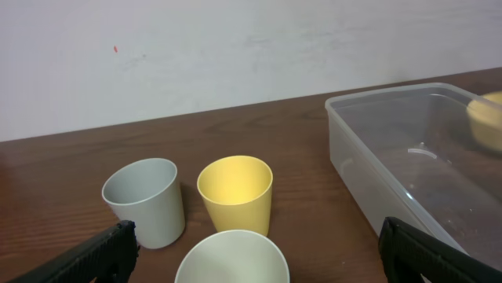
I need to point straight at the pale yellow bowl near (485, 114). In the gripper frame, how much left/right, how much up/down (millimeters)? In the gripper frame, pointing the fingers straight at the pale yellow bowl near (485, 114) calls for a shift of 271 mm right and 28 mm down.
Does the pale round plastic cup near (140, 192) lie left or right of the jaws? The answer is left.
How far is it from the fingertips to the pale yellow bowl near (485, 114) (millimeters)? The pale yellow bowl near (485, 114) is 343 mm away.
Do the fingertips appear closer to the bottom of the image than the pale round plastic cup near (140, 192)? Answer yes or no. Yes.
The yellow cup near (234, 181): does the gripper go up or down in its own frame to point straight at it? In the end effector's frame, the vertical direction toward the yellow cup near (234, 181) is down.
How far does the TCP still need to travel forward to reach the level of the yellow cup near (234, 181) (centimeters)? I'd say 17.8 cm.
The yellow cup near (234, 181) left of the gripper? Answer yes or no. yes
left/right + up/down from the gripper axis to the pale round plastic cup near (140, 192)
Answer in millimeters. The sideways and vertical offset from the gripper's axis to the pale round plastic cup near (140, 192) is 135 mm left and 117 mm down.
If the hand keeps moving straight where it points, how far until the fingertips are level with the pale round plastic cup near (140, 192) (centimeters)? The pale round plastic cup near (140, 192) is 17.6 cm ahead.
